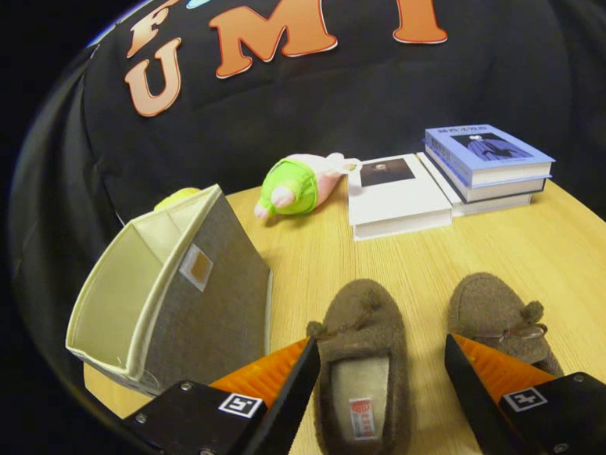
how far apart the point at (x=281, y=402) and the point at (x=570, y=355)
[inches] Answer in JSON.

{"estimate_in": 10.5}

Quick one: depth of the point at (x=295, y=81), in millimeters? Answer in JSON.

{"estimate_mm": 620}

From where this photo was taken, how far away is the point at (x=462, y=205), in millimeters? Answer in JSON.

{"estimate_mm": 346}

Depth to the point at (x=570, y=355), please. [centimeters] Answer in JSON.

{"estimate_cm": 11.0}

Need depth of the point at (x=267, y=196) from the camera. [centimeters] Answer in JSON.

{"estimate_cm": 46.5}

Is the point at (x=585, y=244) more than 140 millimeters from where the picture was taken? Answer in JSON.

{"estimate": true}

